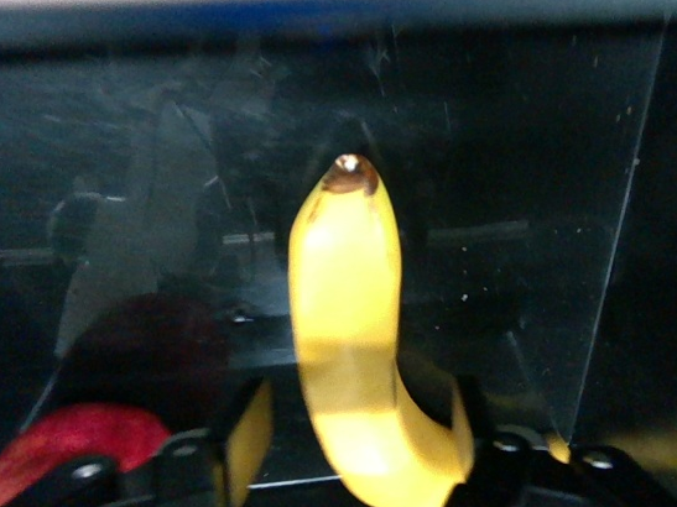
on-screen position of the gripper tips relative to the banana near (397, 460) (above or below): above
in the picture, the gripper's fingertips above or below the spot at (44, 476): above
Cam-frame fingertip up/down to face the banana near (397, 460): down
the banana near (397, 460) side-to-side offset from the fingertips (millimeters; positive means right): 12
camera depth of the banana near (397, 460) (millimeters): 182
